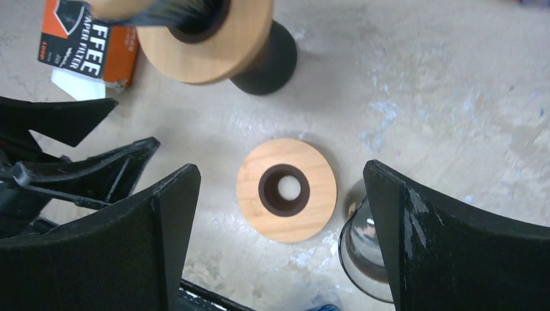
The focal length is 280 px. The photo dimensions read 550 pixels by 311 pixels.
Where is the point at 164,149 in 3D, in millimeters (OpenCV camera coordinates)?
(-166, -14, 402)

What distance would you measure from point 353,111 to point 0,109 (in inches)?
13.95

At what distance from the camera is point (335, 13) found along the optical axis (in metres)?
0.324

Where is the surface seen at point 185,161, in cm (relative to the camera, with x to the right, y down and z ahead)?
(-13.1, 0.2, 39.1)

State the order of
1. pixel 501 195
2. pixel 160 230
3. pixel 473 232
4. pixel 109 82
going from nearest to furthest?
pixel 473 232 → pixel 160 230 → pixel 501 195 → pixel 109 82

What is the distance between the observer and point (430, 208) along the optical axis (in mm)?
86

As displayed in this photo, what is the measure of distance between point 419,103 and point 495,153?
0.088 meters

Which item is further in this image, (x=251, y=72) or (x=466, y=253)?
(x=251, y=72)

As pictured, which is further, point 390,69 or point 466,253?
point 390,69

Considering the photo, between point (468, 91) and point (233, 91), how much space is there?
267 millimetres

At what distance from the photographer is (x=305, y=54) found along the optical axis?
33.6 cm

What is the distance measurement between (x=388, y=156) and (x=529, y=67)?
154mm

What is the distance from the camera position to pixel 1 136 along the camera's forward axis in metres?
0.245

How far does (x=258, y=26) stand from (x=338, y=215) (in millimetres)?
221

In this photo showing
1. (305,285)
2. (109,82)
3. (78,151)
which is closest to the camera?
(305,285)

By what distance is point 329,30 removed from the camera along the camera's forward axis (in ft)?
1.072

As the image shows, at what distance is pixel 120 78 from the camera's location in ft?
1.279

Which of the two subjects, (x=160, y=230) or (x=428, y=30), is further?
(x=428, y=30)

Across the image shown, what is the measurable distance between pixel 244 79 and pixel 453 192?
250 millimetres

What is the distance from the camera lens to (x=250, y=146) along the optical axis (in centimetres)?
36.0

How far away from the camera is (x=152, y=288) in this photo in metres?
0.098

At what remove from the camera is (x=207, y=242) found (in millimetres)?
383

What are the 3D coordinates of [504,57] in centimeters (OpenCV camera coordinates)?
(22.2, -10.1, 27.4)
